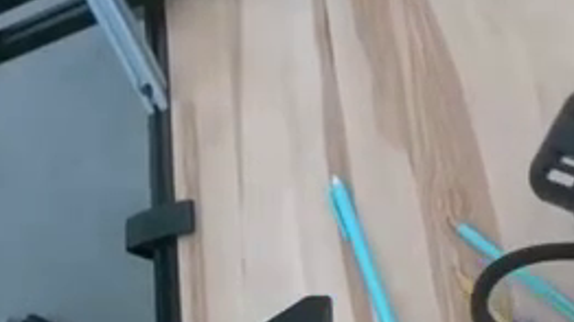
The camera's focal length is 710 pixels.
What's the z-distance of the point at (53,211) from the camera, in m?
It's 1.820 m away.
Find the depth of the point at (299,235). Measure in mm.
492 mm, roughly.
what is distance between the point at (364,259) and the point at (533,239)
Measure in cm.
Around 10.9 cm.
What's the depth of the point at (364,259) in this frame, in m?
About 0.457 m.
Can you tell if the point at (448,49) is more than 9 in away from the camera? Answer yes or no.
yes
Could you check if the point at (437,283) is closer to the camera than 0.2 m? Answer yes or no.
no
